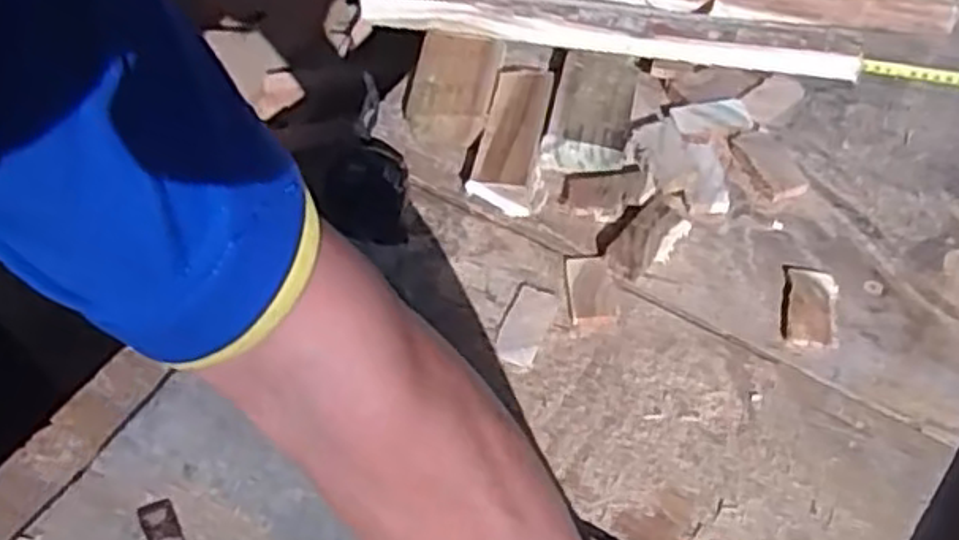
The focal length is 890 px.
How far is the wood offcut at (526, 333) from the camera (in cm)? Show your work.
Opposite edges: (545, 290), (507, 367)
Real span ≈ 5.7 cm
Apparent span = √((545 − 507)² + (367 − 290)²) = 86 px
Distance = focal length × real span / apparent span = 890 × 5.7 / 86 = 59.0 cm
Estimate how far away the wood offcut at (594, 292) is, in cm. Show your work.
Opposite edges: (590, 256), (590, 329)
Real span ≈ 4.9 cm
Apparent span = 329 − 256 = 73 px
Distance = focal length × real span / apparent span = 890 × 4.9 / 73 = 59.7 cm
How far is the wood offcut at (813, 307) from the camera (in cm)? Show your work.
Opposite edges: (808, 268), (808, 348)
Real span ≈ 5.4 cm
Apparent span = 348 − 268 = 80 px
Distance = focal length × real span / apparent span = 890 × 5.4 / 80 = 60.1 cm
